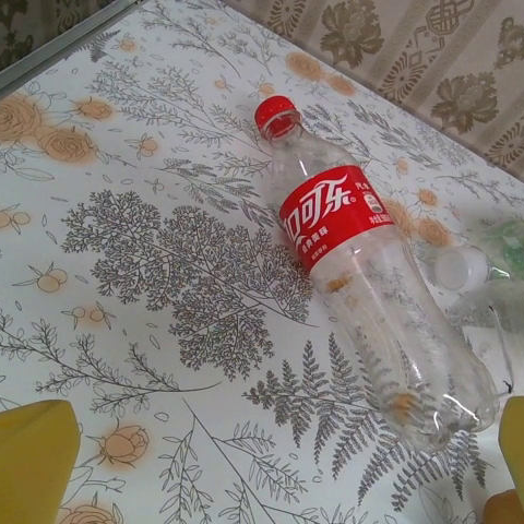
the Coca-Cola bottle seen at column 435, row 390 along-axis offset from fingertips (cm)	9.9
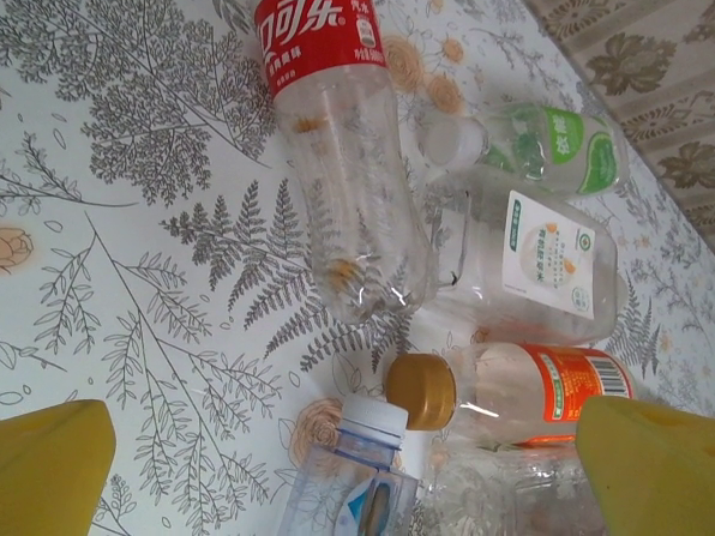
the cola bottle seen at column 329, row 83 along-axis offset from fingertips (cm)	15.8
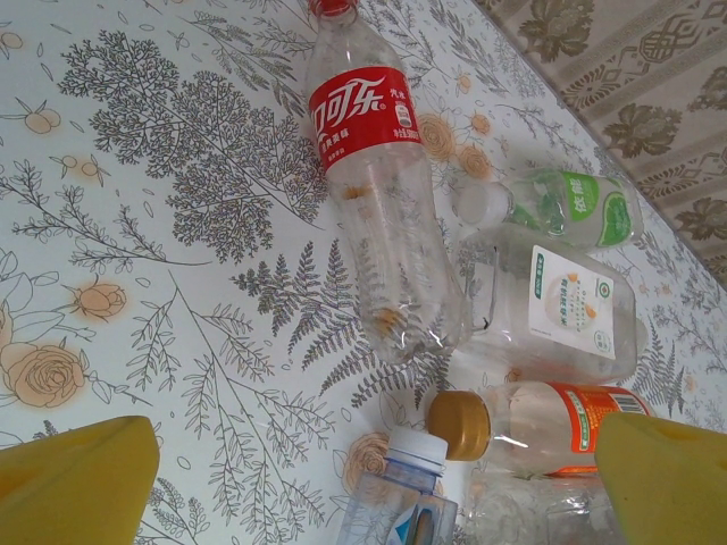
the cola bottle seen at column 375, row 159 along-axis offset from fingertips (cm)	17.6
